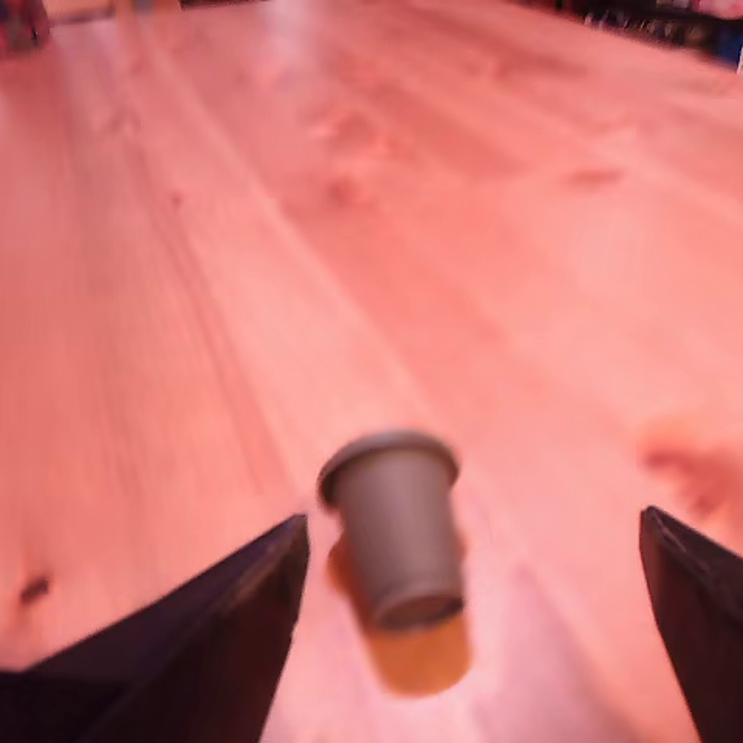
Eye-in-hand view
> How wide is the coffee capsule seen at (392, 528), for grasping purposes?
approx. 1.1 inches
> How far is the coffee capsule seen at (392, 528) from where the picture was taken?
approx. 6.1 inches
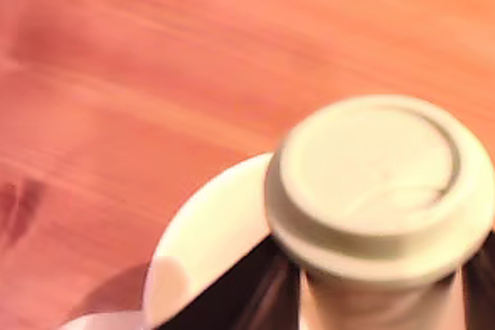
> How far is the table seen at (58, 85) from where the picture was taken?
approx. 12.6 inches
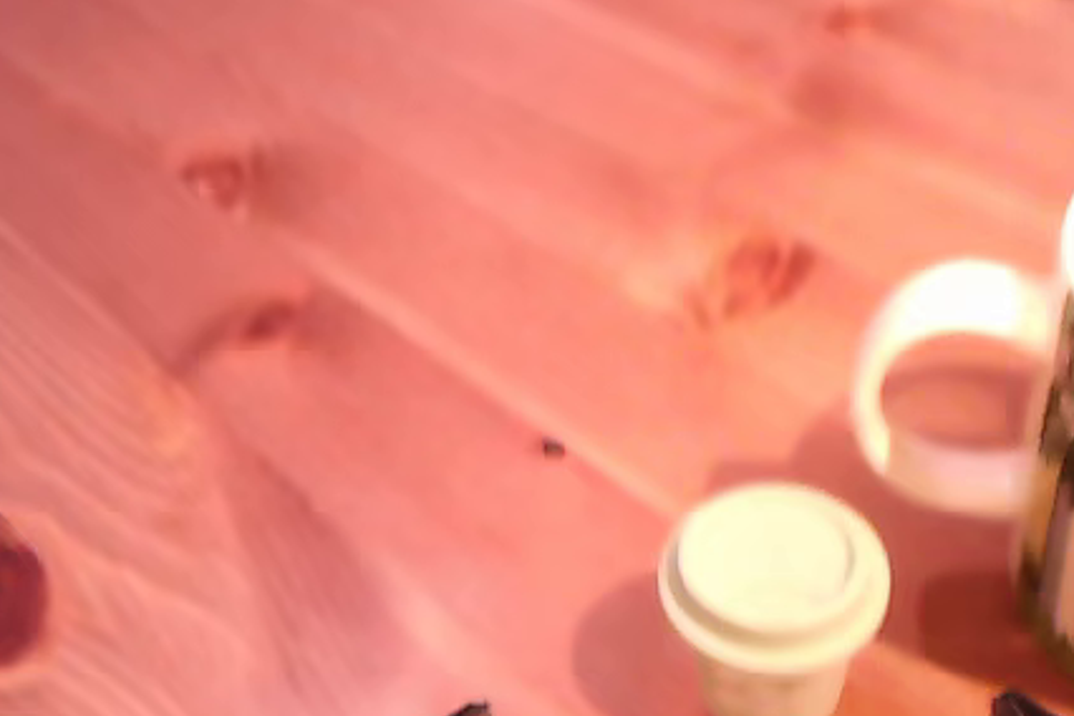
> How far is the desk seen at (381, 248) from where the picture was taken?
approx. 12.0 inches
